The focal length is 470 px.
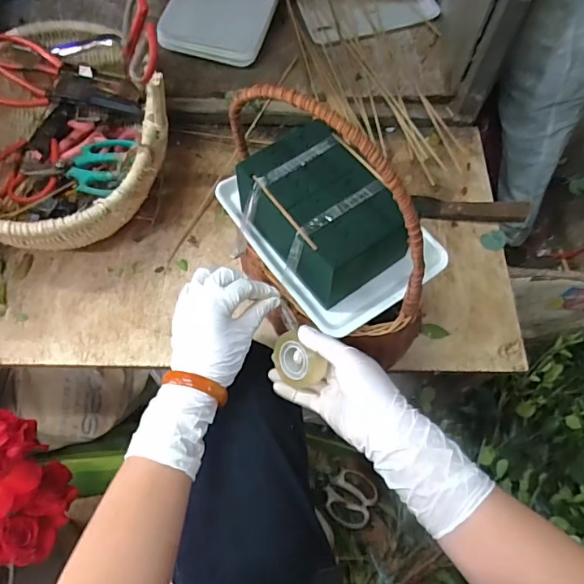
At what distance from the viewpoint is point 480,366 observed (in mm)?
608

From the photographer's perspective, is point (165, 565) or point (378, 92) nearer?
point (165, 565)

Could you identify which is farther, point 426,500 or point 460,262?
point 460,262

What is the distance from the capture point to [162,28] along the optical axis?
2.565 ft

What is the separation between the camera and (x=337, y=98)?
2.563ft

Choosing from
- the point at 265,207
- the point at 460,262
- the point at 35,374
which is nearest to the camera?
the point at 265,207

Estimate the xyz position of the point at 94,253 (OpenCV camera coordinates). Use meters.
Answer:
(-0.280, -0.054, 0.672)

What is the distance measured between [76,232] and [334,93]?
475mm

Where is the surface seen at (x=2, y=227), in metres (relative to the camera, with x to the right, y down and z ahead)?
(-0.317, -0.070, 0.519)

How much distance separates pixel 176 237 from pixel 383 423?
16.90 inches

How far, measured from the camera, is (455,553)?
354 mm

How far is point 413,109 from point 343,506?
72.8 centimetres

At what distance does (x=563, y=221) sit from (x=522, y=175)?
295 mm

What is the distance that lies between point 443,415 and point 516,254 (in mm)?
507

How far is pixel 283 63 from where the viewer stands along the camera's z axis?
2.711 ft

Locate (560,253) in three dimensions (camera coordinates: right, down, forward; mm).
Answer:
(652, -93, 1143)

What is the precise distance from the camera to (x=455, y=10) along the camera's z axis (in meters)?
0.787

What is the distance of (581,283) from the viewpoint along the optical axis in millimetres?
765

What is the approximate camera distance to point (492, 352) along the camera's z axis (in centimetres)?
61.7

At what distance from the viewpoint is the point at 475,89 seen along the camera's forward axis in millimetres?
741

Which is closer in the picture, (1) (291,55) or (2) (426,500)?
(2) (426,500)

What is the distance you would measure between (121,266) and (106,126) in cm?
22.7

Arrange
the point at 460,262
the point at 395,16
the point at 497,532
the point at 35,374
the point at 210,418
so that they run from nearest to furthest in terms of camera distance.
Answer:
the point at 497,532 < the point at 210,418 < the point at 460,262 < the point at 35,374 < the point at 395,16
